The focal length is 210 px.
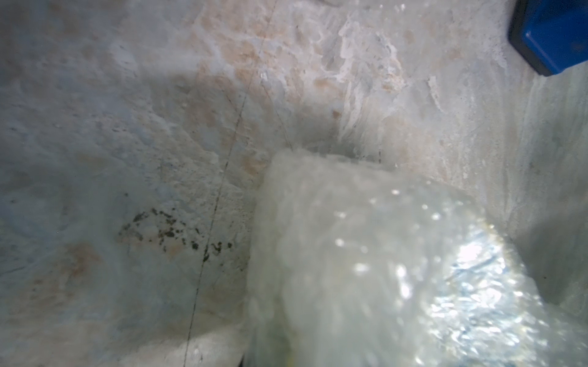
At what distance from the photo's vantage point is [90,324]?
0.290ft

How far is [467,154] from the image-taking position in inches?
6.28

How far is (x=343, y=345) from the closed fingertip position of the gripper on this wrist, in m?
0.029

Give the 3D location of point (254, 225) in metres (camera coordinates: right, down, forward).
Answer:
(-0.019, 0.019, 0.107)

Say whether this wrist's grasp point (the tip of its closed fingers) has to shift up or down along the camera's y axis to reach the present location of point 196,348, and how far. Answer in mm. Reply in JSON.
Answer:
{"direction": "down", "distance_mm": 26}

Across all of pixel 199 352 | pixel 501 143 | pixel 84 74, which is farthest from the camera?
pixel 501 143

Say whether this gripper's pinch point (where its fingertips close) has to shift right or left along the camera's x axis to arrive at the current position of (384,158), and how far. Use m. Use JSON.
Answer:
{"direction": "right", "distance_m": 0.061}

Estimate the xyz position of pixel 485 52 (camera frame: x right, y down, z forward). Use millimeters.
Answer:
(151, -96, 158)

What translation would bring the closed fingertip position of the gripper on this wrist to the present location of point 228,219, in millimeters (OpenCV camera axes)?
(-31, -35, 8)

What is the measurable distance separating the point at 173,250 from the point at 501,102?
0.256 m

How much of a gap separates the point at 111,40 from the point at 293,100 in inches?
3.17

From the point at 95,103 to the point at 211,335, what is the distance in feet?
0.368

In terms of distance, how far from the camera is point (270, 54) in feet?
0.342

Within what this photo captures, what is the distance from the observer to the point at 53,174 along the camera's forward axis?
0.267 ft

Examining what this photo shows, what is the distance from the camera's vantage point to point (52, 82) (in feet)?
0.261

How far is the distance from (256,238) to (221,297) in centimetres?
3.3

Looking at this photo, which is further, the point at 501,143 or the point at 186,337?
the point at 501,143

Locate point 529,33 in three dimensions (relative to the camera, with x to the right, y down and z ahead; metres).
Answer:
(0.180, -0.108, 0.154)

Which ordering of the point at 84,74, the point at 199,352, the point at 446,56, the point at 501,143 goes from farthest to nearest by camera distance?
the point at 501,143
the point at 446,56
the point at 199,352
the point at 84,74

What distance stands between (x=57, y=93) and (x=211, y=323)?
11.4 centimetres

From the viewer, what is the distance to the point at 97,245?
0.087 meters

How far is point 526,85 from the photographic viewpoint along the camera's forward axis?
177 millimetres

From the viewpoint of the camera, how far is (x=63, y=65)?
8.0 centimetres

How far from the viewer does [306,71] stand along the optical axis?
0.364 ft

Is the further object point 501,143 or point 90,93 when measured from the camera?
point 501,143
